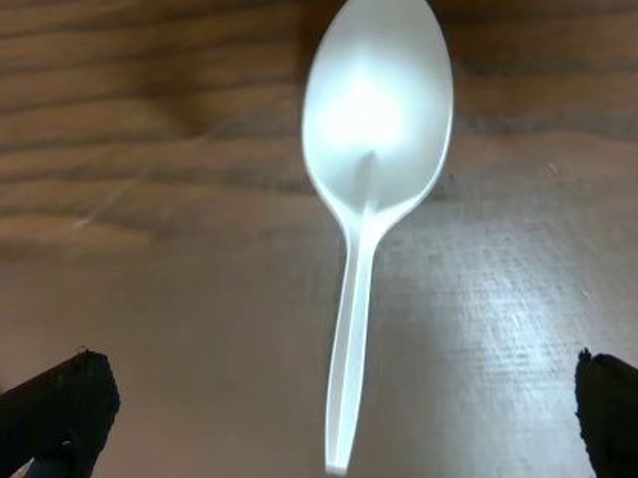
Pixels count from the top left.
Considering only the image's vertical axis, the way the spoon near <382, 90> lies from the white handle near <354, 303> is up.
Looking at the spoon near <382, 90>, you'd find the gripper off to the left in this shot.
